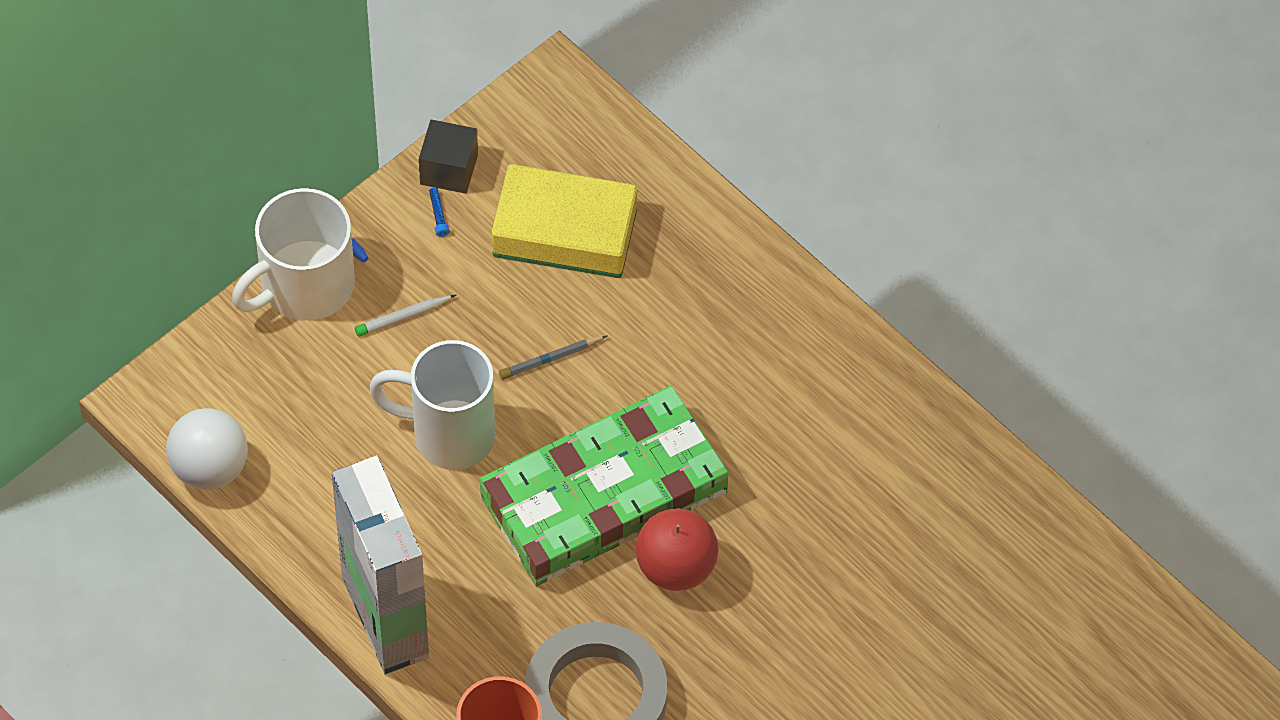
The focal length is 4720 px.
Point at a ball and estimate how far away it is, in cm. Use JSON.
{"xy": [206, 449], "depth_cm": 383.5}
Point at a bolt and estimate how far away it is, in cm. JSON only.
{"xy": [438, 213], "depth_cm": 401.3}
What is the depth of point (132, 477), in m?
4.583
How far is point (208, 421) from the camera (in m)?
3.845
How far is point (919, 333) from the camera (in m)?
4.672
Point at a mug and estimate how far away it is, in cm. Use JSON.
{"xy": [301, 257], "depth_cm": 399.7}
